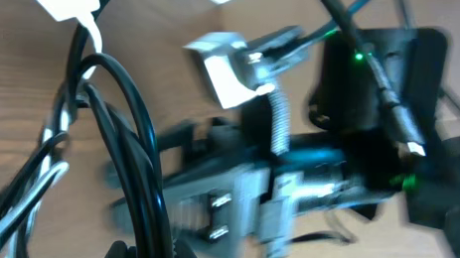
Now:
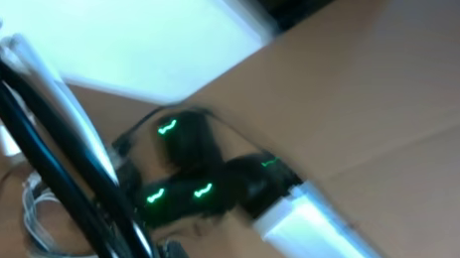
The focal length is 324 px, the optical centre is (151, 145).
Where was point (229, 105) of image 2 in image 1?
[289, 19]
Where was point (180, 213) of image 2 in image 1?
moved
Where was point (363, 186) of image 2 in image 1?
hidden
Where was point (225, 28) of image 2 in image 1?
out of view
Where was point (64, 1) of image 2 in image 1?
out of view
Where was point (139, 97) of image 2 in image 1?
out of view
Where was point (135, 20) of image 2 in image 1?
out of view
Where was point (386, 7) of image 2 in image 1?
out of view
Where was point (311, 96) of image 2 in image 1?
hidden
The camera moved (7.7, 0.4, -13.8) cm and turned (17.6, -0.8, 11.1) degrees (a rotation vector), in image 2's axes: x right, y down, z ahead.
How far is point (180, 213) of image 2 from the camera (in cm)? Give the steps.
In image 1: it moved, so can't triangulate
Estimated depth ≈ 37.7 cm
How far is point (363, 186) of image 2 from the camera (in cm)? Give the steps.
In image 1: hidden, so can't triangulate
Estimated depth ≈ 80.4 cm
